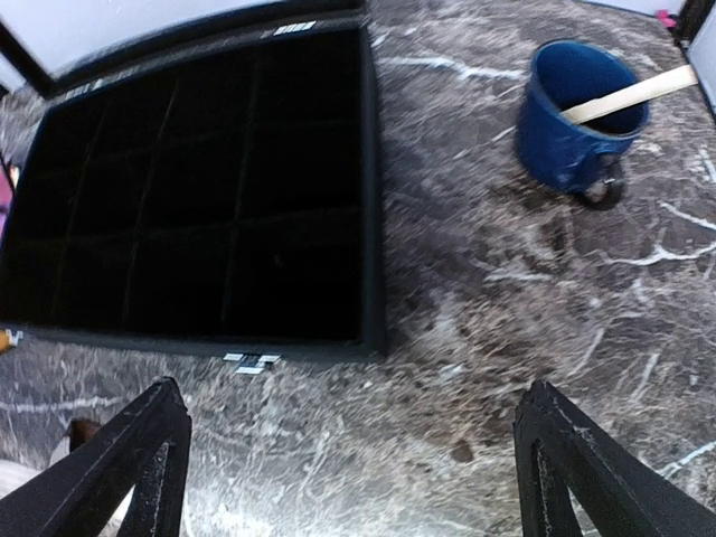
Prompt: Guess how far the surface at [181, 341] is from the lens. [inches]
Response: I'd estimate 7.7 inches.

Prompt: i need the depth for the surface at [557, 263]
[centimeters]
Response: I'd say 24.9 centimeters.

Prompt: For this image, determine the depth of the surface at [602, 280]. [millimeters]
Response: I'd say 239 millimeters.

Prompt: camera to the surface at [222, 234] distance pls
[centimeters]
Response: It's roughly 23.8 centimeters from the lens.

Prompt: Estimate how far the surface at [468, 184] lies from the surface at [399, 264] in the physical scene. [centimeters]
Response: Somewhere around 8.3 centimeters.

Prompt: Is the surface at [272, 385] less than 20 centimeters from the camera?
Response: No.

